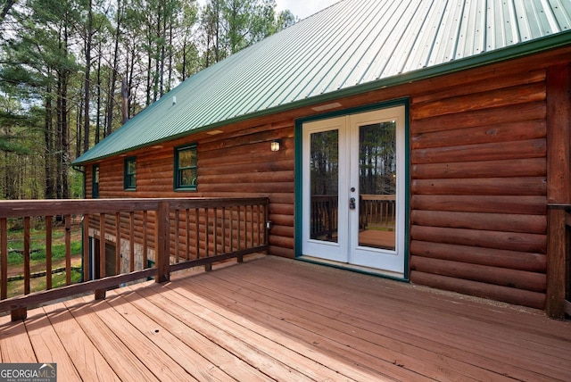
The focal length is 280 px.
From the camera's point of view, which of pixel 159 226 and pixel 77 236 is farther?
pixel 77 236

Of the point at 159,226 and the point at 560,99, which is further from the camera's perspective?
the point at 159,226

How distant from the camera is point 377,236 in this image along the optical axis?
345 centimetres

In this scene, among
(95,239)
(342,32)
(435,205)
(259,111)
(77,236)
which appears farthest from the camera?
(77,236)

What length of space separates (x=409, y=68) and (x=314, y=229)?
7.91 ft

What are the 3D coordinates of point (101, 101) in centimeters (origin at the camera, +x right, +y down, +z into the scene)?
(-1247, -607, 1872)

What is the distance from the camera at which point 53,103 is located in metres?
16.8

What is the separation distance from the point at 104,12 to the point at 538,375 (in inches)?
866

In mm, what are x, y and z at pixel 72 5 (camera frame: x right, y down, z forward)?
(-11433, -9947, 14859)

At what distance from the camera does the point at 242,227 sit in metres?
5.04

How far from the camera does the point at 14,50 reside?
43.0 feet

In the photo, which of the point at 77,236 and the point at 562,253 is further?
the point at 77,236

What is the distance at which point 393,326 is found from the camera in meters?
2.18

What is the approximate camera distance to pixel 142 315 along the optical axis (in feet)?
7.89

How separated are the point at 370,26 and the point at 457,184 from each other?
9.30 ft

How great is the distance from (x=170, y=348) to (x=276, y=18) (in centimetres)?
1899

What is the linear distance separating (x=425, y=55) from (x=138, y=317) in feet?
11.7

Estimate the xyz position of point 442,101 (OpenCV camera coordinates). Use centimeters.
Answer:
(166, -95, 292)

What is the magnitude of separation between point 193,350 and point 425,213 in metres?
2.58

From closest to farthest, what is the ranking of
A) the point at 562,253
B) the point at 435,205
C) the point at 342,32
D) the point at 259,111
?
the point at 562,253, the point at 435,205, the point at 259,111, the point at 342,32

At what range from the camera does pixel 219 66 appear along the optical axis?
947cm

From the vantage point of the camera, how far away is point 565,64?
7.63 ft

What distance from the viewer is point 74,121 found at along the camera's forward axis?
2036 cm
